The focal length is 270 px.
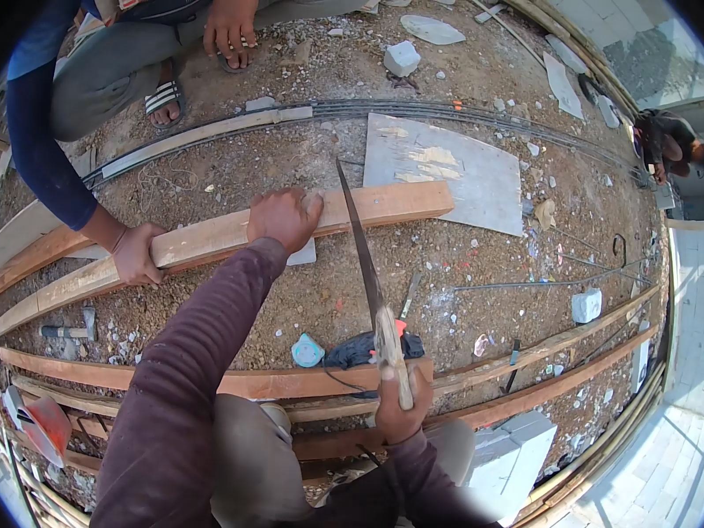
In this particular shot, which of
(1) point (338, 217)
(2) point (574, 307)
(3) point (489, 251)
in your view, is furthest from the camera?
(2) point (574, 307)

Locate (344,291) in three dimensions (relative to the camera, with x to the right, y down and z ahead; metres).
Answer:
(-0.017, 0.061, 0.614)

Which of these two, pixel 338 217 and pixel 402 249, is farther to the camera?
pixel 402 249

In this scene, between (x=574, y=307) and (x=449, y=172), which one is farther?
(x=574, y=307)

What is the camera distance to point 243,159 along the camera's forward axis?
0.580m

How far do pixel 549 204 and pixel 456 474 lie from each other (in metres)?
0.853

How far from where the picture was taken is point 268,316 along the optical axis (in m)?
0.583

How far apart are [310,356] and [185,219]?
437 mm

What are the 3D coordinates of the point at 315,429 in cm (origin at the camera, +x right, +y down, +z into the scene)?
(-9.9, 43.0, 60.9)

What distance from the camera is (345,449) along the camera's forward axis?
0.565 meters

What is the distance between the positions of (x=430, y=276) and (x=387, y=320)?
0.356 m

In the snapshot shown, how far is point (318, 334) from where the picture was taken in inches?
23.89

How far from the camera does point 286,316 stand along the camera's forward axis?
594mm

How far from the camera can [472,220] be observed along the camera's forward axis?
66.4 centimetres

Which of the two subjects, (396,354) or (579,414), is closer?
(396,354)

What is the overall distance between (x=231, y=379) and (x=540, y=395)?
94.6 cm

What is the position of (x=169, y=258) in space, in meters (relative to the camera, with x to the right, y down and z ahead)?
(-0.324, -0.015, 0.401)

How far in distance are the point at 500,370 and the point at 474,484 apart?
372 millimetres

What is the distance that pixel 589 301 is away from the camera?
73.0cm

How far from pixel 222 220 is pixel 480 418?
0.812 m

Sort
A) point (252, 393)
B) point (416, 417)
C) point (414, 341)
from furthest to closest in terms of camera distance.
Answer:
point (414, 341) > point (252, 393) > point (416, 417)

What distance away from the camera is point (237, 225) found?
425mm

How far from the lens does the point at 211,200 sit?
558 millimetres
